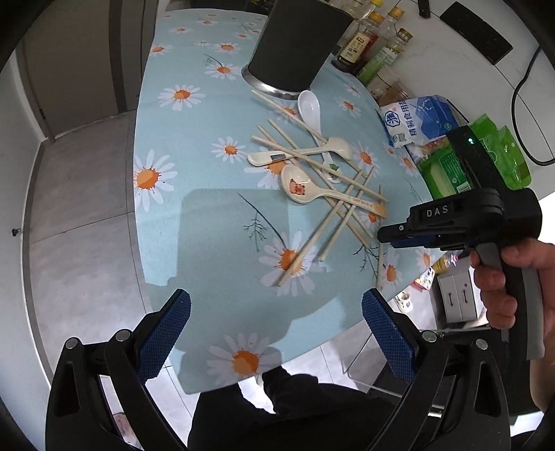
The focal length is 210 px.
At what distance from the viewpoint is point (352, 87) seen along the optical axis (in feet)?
1.278

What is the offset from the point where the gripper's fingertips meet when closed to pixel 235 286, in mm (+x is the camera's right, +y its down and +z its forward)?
(-36, 10, 41)

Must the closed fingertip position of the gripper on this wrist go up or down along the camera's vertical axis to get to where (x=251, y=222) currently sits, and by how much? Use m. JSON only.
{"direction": "up", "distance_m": 0.044}

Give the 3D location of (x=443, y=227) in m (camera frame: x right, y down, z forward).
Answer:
(0.143, -0.004, 0.147)

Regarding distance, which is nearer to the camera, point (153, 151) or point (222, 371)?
point (222, 371)

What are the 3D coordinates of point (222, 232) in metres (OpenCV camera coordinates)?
(-0.049, 0.000, 0.183)

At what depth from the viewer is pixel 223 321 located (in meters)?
0.158

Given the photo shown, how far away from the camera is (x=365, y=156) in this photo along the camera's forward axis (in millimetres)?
298

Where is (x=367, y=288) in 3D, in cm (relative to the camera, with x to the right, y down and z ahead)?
(9.9, 6.2, 21.9)

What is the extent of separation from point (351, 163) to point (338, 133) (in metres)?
0.059

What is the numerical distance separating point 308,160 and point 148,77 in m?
0.267

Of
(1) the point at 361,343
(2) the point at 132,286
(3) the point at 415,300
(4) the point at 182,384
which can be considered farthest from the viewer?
(3) the point at 415,300

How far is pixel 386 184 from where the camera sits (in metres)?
0.295

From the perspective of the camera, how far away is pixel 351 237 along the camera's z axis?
23.3 centimetres

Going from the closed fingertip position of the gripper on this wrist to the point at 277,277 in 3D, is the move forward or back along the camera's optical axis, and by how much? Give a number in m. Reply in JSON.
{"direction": "forward", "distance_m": 0.056}

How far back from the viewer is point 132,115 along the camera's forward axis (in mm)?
1089

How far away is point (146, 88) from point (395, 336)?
1.166ft

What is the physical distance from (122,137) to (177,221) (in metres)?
1.411

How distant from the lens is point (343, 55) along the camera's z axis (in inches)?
14.76

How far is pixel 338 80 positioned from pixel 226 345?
51.4 centimetres

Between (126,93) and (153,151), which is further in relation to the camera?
(126,93)

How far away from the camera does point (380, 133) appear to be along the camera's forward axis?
0.351 meters

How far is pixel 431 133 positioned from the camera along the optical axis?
311 mm

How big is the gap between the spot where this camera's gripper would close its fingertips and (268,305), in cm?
5.4

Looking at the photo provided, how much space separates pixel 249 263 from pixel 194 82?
26.0 cm

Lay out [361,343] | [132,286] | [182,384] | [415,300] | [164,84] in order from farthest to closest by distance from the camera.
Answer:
[415,300]
[361,343]
[132,286]
[164,84]
[182,384]

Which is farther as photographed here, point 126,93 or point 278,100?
point 126,93
